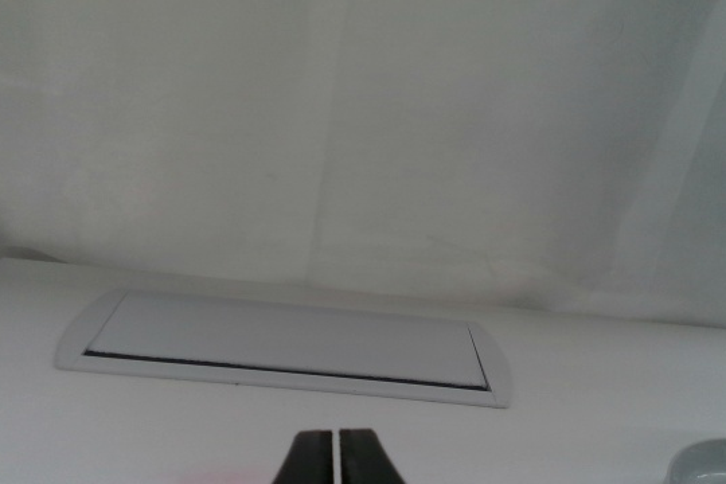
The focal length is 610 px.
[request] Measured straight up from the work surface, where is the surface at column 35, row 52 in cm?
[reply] It's 19.1 cm up.
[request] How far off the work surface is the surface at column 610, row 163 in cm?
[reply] It's 15.4 cm up.
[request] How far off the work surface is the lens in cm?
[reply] The camera is at 27.6 cm.
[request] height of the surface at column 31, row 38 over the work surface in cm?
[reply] Its height is 20.2 cm.
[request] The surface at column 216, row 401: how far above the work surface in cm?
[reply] It's 0.0 cm up.
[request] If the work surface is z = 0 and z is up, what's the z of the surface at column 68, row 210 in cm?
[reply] It's 5.1 cm up.
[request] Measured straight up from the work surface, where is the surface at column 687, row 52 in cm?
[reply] It's 25.3 cm up.
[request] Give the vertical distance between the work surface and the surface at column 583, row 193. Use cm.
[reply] Its height is 12.3 cm.
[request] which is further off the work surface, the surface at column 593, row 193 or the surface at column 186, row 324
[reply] The surface at column 593, row 193 is higher.
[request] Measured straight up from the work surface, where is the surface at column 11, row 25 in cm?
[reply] It's 21.0 cm up.
